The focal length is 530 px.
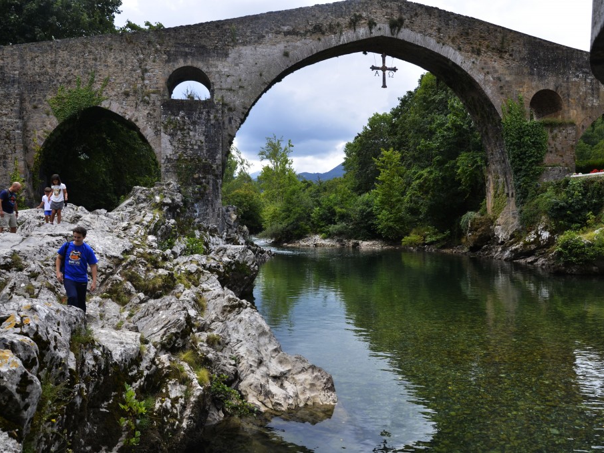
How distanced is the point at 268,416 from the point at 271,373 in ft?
2.58

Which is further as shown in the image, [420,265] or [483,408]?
[420,265]

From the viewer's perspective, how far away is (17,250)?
6580mm

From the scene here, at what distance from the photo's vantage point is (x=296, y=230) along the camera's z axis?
41727 millimetres

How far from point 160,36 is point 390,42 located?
789 cm

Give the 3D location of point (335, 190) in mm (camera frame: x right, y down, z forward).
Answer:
(3403, -3600, 53246)

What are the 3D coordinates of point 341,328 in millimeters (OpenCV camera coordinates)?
(745, 1908, 9898)

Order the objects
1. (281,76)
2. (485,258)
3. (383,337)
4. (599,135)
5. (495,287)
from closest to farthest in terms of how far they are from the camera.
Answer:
(383,337) → (495,287) → (281,76) → (485,258) → (599,135)

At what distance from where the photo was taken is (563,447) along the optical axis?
4.79 meters

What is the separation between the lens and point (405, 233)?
112 ft

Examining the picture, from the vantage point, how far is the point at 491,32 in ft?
63.6

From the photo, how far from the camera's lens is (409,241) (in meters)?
32.1

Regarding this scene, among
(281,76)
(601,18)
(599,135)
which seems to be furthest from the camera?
(599,135)

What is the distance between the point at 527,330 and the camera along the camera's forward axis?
30.5 feet

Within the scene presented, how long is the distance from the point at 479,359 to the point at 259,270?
512 inches

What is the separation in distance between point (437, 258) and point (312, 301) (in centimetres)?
1222

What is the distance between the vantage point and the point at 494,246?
22.7 m

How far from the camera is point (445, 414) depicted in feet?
18.6

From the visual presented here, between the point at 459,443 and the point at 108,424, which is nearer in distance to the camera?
the point at 108,424

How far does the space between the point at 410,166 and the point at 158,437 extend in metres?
33.3

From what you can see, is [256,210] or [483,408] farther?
[256,210]

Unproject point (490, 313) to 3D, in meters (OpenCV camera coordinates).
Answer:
(3.90, 1.79, 10.88)

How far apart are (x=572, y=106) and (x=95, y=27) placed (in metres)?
20.2
